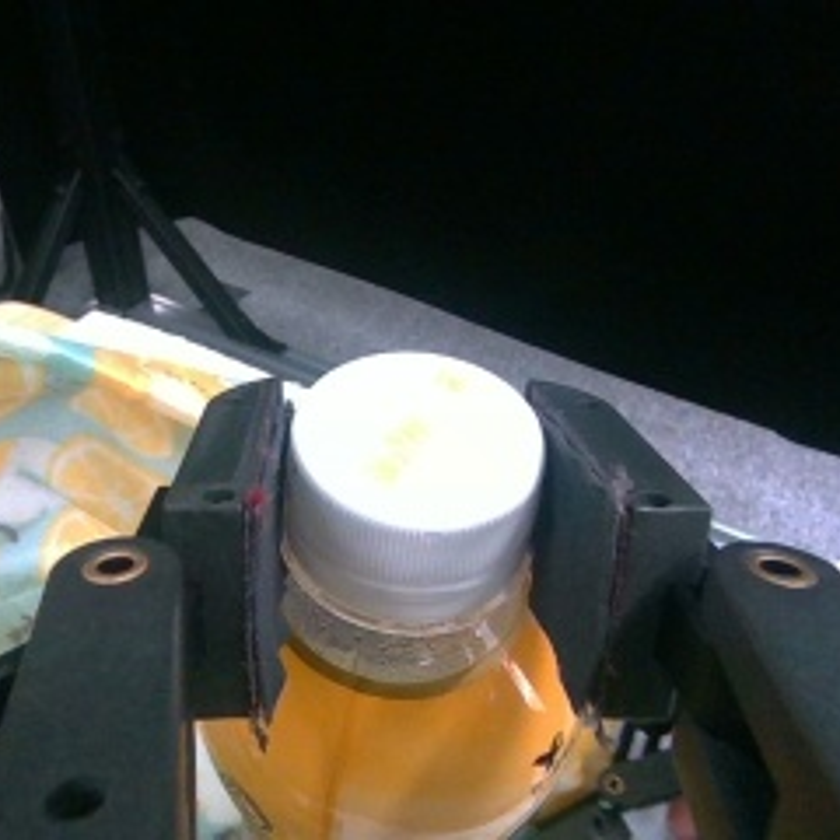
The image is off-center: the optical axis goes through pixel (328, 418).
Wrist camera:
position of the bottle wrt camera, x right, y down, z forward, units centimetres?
1.2, 3.9, 9.7
